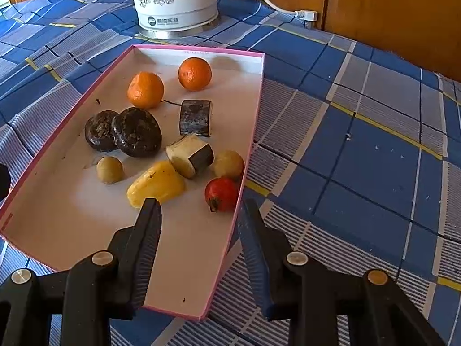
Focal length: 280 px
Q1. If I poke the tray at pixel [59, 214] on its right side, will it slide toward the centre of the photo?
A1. no

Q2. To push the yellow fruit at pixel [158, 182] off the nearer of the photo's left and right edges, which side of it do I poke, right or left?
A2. right

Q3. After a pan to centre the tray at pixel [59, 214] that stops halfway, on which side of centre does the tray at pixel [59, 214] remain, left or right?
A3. left

